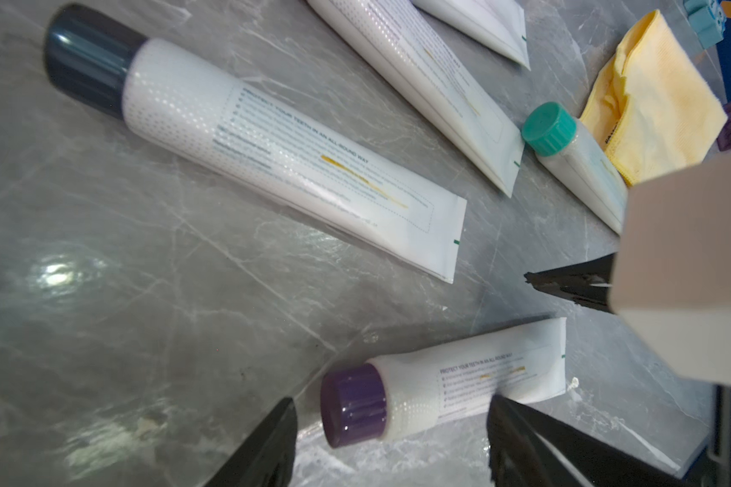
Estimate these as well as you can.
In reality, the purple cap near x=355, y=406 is 2.7 cm wide.
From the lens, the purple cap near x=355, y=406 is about 11.4 cm away.
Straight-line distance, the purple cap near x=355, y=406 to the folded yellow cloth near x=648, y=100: 36.3 cm.
